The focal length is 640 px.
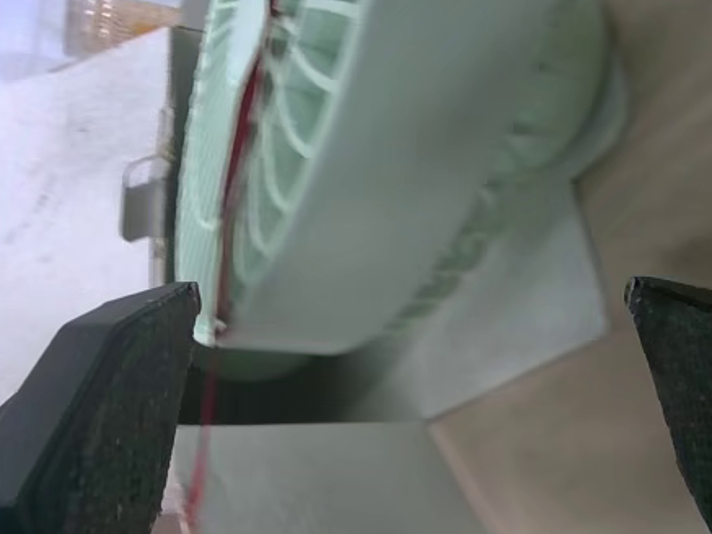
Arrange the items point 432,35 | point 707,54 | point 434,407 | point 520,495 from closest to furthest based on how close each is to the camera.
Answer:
point 432,35 < point 707,54 < point 520,495 < point 434,407

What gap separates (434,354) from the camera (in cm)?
20.3

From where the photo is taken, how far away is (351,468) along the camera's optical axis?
0.570ft

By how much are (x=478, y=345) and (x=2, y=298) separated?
0.144 meters

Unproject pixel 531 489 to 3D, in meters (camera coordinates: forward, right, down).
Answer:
(0.151, 0.042, 0.052)

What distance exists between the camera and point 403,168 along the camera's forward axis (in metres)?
0.088

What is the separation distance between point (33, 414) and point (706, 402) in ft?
0.252

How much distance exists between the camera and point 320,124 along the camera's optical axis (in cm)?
8.3

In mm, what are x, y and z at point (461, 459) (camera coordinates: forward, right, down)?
(182, 30, 54)

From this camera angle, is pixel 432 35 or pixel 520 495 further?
pixel 520 495

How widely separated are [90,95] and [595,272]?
0.569ft

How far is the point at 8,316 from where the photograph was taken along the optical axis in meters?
0.198

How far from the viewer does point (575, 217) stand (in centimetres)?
14.1

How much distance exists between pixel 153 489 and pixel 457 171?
0.058 meters

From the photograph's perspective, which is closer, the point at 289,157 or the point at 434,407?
the point at 289,157

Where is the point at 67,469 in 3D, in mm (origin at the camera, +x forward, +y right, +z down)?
(60, -26, 19)

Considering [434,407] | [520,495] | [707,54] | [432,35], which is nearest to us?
[432,35]

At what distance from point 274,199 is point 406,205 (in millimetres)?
20

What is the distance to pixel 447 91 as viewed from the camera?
8.2cm

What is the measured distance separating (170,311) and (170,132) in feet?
0.402

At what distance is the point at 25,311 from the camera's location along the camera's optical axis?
0.643ft

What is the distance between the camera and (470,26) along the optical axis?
0.077 metres

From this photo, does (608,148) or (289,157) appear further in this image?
(608,148)
